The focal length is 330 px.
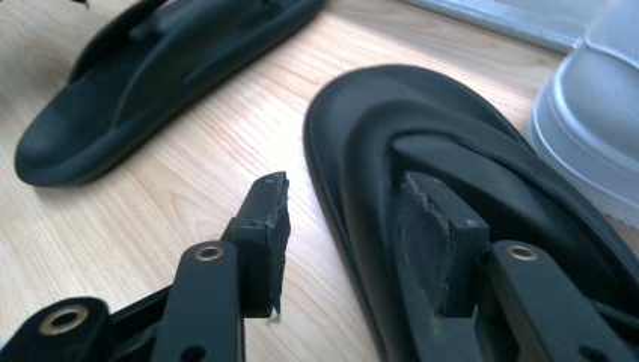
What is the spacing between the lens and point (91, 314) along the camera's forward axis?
5.5cm

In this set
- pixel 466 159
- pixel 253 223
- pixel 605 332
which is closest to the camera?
pixel 605 332

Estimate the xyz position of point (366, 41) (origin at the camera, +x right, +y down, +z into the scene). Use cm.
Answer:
(3.8, -10.9, 25.6)

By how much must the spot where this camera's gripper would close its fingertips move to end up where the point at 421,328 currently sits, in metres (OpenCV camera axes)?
(0.033, 0.053, 0.020)

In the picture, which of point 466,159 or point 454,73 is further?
point 454,73

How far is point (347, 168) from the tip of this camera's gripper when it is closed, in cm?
8.0

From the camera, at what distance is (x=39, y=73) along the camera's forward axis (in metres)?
0.326

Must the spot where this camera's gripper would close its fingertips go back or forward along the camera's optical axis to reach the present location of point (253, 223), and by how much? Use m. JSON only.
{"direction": "back", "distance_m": 0.039}

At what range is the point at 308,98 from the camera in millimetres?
240

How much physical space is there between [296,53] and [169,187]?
0.469 ft

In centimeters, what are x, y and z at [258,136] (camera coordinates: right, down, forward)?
(-4.2, -3.1, 23.1)

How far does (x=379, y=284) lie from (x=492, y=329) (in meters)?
0.090

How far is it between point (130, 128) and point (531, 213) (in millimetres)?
248

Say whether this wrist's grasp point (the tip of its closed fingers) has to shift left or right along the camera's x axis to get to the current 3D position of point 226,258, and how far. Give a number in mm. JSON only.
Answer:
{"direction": "left", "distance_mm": 28}

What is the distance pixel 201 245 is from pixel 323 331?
112 millimetres

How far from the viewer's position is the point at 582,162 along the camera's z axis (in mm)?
150

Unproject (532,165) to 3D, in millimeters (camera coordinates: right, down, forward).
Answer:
(109, -8, 165)

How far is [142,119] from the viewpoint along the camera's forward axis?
0.230 m

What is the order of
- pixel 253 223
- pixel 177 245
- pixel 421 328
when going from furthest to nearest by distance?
pixel 177 245 > pixel 421 328 > pixel 253 223

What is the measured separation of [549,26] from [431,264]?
227mm

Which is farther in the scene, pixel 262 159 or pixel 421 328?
pixel 262 159

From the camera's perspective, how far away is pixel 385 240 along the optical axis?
0.162 m

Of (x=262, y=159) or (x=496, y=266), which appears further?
(x=262, y=159)

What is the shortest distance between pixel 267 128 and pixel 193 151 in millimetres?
56

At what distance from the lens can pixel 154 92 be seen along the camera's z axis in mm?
227

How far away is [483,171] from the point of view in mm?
170

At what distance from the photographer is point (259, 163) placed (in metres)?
0.220
